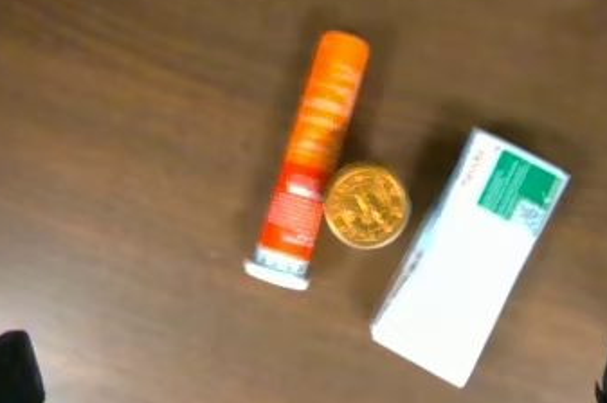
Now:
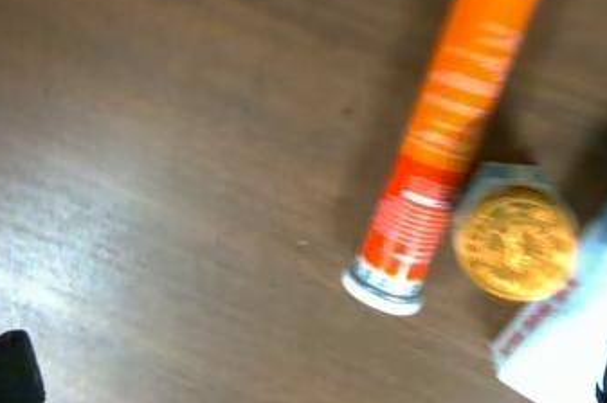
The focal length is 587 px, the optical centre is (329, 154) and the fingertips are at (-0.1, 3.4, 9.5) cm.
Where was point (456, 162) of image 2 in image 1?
[324, 163]
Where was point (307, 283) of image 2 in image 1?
[218, 290]
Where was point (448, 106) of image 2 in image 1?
[315, 122]
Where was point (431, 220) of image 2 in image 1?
[310, 209]
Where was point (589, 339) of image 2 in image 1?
[435, 290]
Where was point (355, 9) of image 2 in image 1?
[249, 70]
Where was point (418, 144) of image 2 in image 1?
[297, 152]
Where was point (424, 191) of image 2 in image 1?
[302, 185]
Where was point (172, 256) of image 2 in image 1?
[101, 280]
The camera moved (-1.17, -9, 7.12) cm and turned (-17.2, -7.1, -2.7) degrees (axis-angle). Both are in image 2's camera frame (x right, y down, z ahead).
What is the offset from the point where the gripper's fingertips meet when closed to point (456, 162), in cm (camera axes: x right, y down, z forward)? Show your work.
Same point in image 1: (324, 163)
Lens distortion: small
With the camera's turn undone = (324, 163) rotated by (17.2, 7.1, 2.7) degrees = (403, -17)
Shift in y = -17 - 162 = -179 px
Pixels from centre = -17 - 154 = -171 px
Depth = (focal length * move down - pixels from centre * move ahead) / shift = (587 * (-9) - (-171) * 7.12) / (-179) = (-5283 - (-1217.52)) / (-179) = -4065.48 / (-179) = 22.7 cm
Right of the camera = (x - centre x) * depth / focal length = (456 - 329) * 22.7 / 587 = 4.9 cm
Down from the camera = (y - centre y) * depth / focal length = (162 - 154) * 22.7 / 587 = 0.3 cm
Offset = (right, down, depth) - fingertips = (4.9, 0.3, 22.7) - (-0.1, 3.4, 9.5) = (5.0, -3.1, 13.2) cm
Is that point where the fingertips would close? no
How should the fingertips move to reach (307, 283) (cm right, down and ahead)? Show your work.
Same point in image 1: (218, 290)
Lens distortion: small
With the camera's turn undone = (218, 290) rotated by (17.2, 7.1, 2.7) degrees = (292, 107)
Shift in y = 107 - 283 = -176 px
Pixels from centre = 107 - 154 = -47 px
Depth = (focal length * move down - pixels from centre * move ahead) / shift = (587 * (-9) - (-47) * 7.12) / (-176) = (-5283 - (-334.64)) / (-176) = -4948.36 / (-176) = 28.1 cm
Right of the camera = (x - centre x) * depth / focal length = (307 - 329) * 28.1 / 587 = -1.1 cm
Down from the camera = (y - centre y) * depth / focal length = (283 - 154) * 28.1 / 587 = 6.2 cm
Offset = (right, down, depth) - fingertips = (-1.1, 6.2, 28.1) - (-0.1, 3.4, 9.5) = (-1.0, 2.8, 18.6) cm
Is that point where the fingertips would close? no
